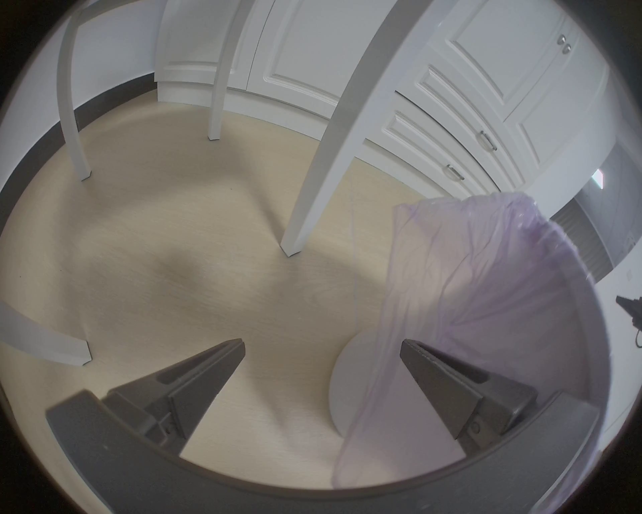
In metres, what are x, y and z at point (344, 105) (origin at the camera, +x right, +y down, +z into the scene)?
(0.018, -0.115, 0.104)

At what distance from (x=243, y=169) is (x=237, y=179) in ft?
0.136

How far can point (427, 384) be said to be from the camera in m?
0.062

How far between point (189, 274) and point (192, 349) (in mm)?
90

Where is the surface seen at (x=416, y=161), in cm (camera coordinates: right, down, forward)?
(36.0, -35.8, 54.3)

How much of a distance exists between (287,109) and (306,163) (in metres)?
0.249

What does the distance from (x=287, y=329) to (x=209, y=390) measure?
0.494 feet

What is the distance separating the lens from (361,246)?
1.108 ft

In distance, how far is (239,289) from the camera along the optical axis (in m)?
0.203

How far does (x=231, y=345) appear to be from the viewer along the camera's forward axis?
85 mm

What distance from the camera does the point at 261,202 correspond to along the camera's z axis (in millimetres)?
290

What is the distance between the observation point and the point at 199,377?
51 millimetres

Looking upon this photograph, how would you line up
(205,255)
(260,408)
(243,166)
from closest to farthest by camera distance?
(260,408) < (205,255) < (243,166)

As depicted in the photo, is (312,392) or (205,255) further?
(205,255)

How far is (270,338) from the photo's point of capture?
0.621ft

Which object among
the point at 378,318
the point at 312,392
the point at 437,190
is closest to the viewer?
the point at 312,392

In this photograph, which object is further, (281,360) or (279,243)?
(279,243)

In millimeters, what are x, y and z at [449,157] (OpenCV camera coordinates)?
(479, -370, 494)

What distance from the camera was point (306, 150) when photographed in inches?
18.19

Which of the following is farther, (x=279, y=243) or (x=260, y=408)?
(x=279, y=243)

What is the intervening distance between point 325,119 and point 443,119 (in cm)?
38.9

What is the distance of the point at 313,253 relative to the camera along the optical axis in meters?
0.279

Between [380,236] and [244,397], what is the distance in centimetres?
37.2
